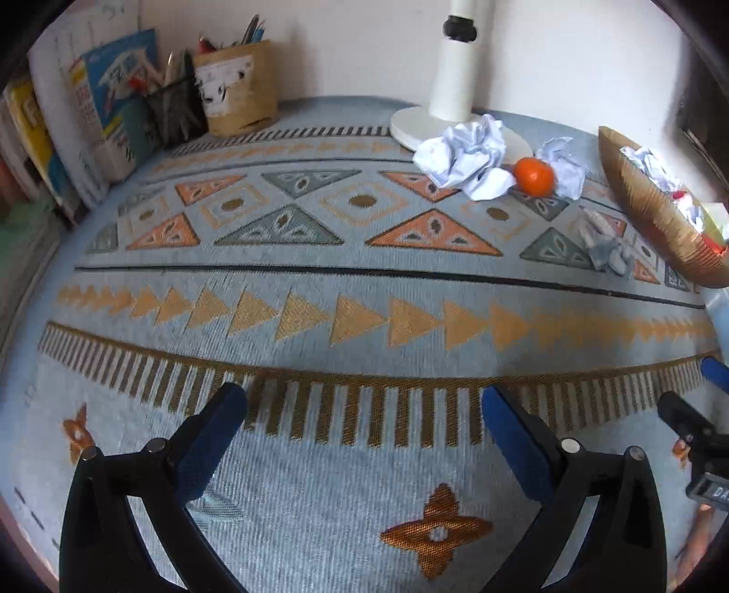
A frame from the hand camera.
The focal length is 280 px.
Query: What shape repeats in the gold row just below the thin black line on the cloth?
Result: It is a row of gold triangles lined up one after another, all pointing to the right.
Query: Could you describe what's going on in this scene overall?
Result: A table covered with a patterned grey-blue cloth is seen from behind a pair of dark gripper fingers. Toward the back are crumpled white papers, a small round orange object, a white stand and a tilted bowl with things in it. Books and containers of pens and similar items stand at the back left.
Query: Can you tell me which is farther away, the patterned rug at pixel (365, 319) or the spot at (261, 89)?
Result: the spot at (261, 89)
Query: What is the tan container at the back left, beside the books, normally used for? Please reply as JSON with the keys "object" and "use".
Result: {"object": "pen holder", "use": "keeping pens, pencils and similar items upright and tidy"}
